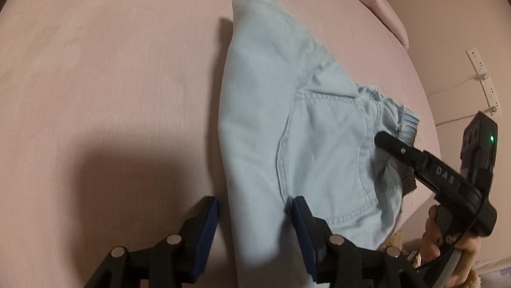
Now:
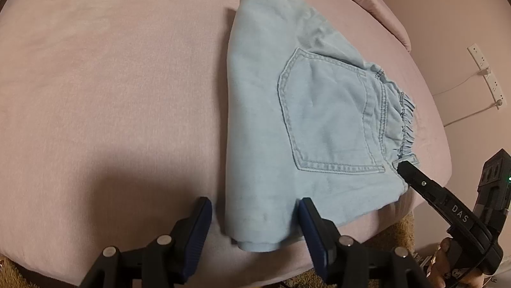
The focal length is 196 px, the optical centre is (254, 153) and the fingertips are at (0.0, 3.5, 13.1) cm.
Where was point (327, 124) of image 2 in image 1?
[329, 177]
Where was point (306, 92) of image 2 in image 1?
[306, 144]
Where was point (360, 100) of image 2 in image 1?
[359, 135]
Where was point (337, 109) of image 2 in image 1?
[339, 156]
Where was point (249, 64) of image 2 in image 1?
[245, 133]
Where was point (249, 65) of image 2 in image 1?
[245, 135]
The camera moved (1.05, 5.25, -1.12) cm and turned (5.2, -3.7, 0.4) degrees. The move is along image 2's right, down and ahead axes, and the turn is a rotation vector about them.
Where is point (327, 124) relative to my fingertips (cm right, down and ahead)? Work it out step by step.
In image 1: (329, 177)
Lens distortion: small
Corrected for the turn = (329, 177) rotated by (-5.2, 3.7, -0.4) degrees = (345, 196)
Shift in y = 196 - 124 = 72 px
Pixels from centre = 196 - 153 = 43 px
Depth = (focal length · move down - pixels from centre · move ahead) / shift = (196 · 5.25 - 43 · (-1.12)) / 72 = (1029 - (-48.16)) / 72 = 1077.16 / 72 = 15.0 cm
Right of the camera ≈ 5.9 cm
Down from the camera ≈ -2.3 cm
Offset = (right, down, depth) - fingertips = (5.9, -2.3, 15.0) - (0.0, 3.5, 13.1) = (5.9, -5.8, 1.9) cm
Is that point where the fingertips would close? no
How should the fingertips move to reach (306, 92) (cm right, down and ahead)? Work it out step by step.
In image 1: (306, 144)
Lens distortion: small
Corrected for the turn = (306, 144) rotated by (-5.2, 3.7, -0.4) degrees = (320, 161)
Shift in y = 161 - 92 = 69 px
Pixels from centre = 161 - 153 = 8 px
Depth = (focal length · move down - pixels from centre · move ahead) / shift = (196 · 5.25 - 8 · (-1.12)) / 69 = (1029 - (-8.96)) / 69 = 1037.96 / 69 = 15.0 cm
Right of the camera ≈ 4.2 cm
Down from the camera ≈ -5.0 cm
Offset = (right, down, depth) - fingertips = (4.2, -5.0, 15.0) - (0.0, 3.5, 13.1) = (4.2, -8.5, 1.9) cm
Is that point where the fingertips would close? no
